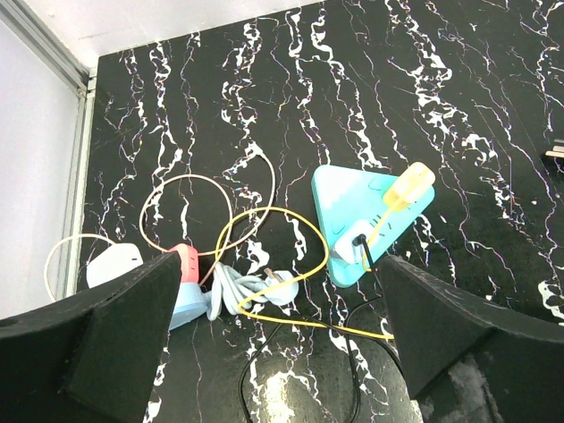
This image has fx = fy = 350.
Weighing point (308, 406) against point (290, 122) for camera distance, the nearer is point (308, 406).
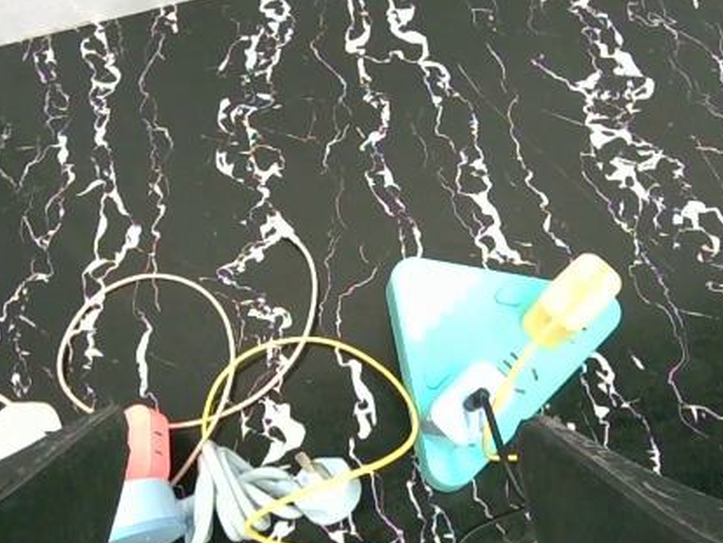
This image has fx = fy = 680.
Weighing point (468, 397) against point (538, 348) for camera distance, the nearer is point (468, 397).
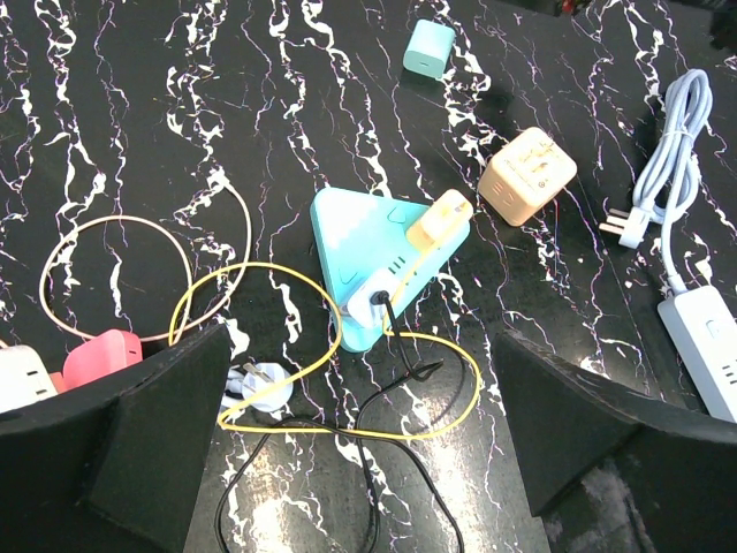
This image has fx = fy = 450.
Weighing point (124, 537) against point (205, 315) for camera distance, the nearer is point (124, 537).
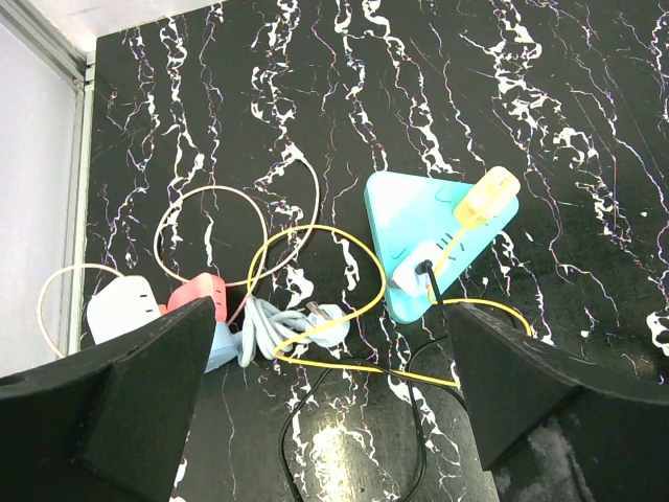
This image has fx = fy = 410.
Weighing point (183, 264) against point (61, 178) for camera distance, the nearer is point (183, 264).
